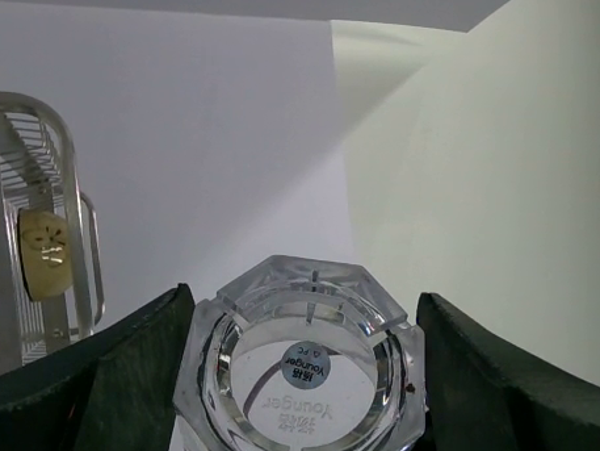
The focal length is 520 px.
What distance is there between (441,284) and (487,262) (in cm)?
14.3

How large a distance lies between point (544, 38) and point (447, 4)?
0.485 meters

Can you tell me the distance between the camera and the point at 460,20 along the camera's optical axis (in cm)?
109.5

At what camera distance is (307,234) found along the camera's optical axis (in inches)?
38.14

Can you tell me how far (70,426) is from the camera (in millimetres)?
79

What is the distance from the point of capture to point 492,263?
1201 mm

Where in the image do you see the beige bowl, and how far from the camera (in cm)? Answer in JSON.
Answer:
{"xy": [45, 254], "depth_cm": 58.8}

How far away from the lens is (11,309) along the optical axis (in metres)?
0.355

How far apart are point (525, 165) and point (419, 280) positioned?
0.438 metres

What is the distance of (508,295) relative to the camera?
1.204 m

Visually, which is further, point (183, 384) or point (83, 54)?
point (83, 54)

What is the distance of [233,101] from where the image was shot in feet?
3.106

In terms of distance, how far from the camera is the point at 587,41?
1400mm

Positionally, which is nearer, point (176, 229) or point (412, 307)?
point (176, 229)

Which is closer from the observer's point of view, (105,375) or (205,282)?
(105,375)

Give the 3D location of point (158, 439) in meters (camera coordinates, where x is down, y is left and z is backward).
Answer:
(0.049, 0.032, -0.118)

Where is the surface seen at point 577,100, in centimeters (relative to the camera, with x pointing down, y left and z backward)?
(-33.9, -75.3, -135.9)
